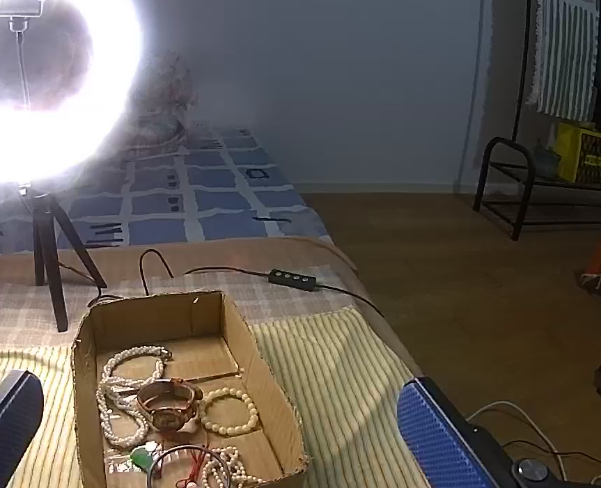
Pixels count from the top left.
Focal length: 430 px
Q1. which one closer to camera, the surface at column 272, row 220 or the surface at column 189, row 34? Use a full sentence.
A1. Looking at the surface at column 272, row 220 and the surface at column 189, row 34, the camera sits closer to the surface at column 272, row 220.

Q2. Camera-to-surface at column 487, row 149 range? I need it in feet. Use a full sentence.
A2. The camera depth at the surface at column 487, row 149 is 6 ft.

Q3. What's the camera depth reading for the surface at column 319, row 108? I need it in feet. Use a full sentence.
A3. The z-distance from the camera to the surface at column 319, row 108 is 6 ft.

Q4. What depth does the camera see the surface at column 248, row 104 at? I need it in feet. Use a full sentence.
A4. Looking through the camera, the surface at column 248, row 104 is about 6 ft away.

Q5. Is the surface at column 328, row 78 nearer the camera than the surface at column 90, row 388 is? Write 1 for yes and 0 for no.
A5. 0

